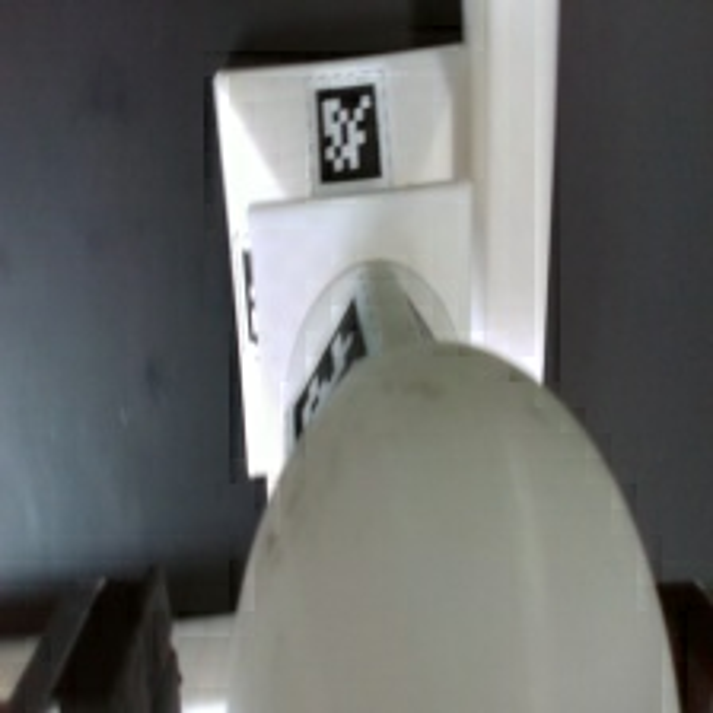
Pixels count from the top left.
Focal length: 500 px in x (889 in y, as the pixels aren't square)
The camera sees point (479, 179) at a depth of 0.169 m.
Comparing point (243, 482) and point (173, 74), the smaller distance from the camera belongs to point (173, 74).
A string stretched from point (479, 179) to point (173, 74) would measure 0.106 m.
In the comparison between point (109, 52) and point (351, 418), the closer to the camera is point (351, 418).
Straight-line distance, point (491, 479) to point (109, 52): 0.162 m.
Between point (39, 119) and point (491, 479), the one that comes first in depth is point (491, 479).
